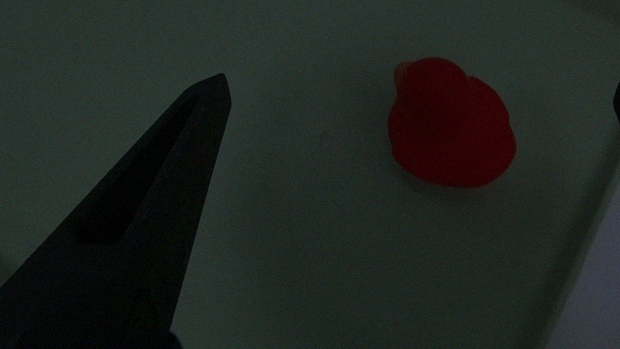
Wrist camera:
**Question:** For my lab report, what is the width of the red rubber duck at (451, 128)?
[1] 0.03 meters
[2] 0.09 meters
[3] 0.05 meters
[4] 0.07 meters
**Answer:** 3

